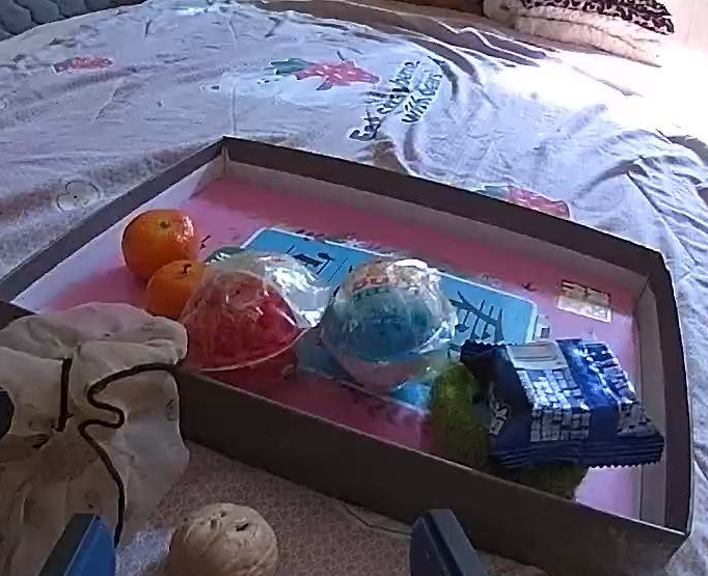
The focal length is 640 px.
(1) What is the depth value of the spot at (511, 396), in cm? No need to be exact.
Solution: 22 cm
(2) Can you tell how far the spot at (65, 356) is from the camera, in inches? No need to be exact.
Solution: 7 in
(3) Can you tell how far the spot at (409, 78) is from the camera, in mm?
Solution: 658 mm
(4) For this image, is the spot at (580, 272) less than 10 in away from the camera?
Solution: no
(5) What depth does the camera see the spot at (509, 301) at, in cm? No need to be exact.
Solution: 34 cm
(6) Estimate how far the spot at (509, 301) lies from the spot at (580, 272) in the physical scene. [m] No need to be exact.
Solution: 0.07 m
